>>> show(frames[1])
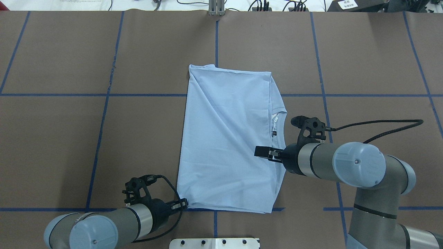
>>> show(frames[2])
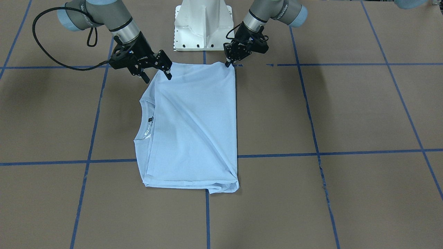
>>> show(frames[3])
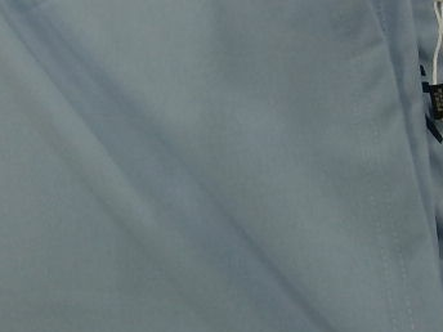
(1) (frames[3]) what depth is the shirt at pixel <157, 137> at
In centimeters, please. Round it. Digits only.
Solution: 29
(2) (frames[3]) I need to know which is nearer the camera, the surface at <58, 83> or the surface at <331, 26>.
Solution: surface at <331, 26>
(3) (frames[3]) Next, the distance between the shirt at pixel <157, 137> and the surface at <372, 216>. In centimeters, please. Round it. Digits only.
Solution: 11
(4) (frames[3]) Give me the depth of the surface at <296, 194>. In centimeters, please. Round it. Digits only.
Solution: 26
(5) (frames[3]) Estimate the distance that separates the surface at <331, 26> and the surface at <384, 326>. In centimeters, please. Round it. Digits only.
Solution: 13
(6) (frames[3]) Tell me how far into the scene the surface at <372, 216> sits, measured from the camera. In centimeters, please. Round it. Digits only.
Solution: 24
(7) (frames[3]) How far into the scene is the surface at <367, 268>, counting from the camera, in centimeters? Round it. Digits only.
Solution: 24
